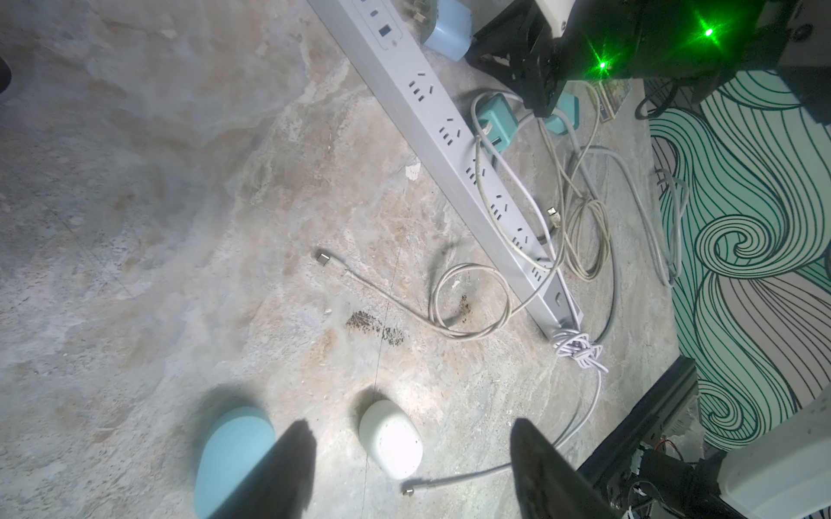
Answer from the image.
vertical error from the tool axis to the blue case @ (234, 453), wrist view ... 96 mm down.
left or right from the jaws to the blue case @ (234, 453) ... Left.
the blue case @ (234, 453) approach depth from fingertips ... 52 mm.
